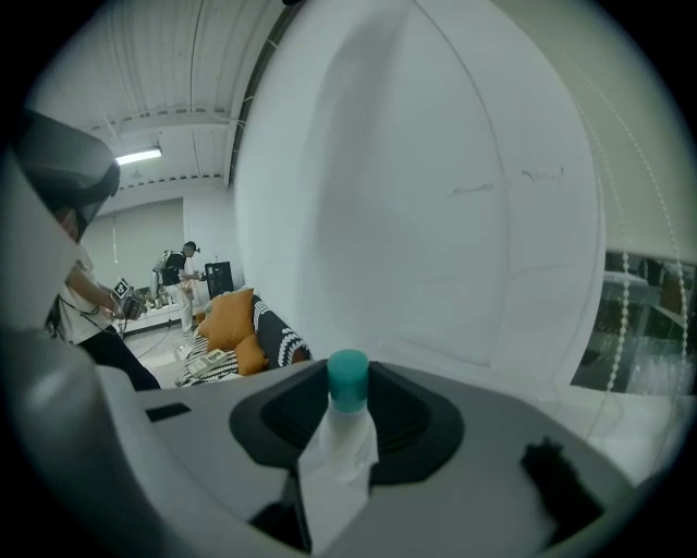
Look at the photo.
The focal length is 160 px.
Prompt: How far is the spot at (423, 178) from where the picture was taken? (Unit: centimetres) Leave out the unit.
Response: 15.9

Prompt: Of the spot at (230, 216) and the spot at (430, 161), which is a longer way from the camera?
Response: spot at (230, 216)

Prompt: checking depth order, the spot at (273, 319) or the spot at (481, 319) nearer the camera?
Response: spot at (481, 319)

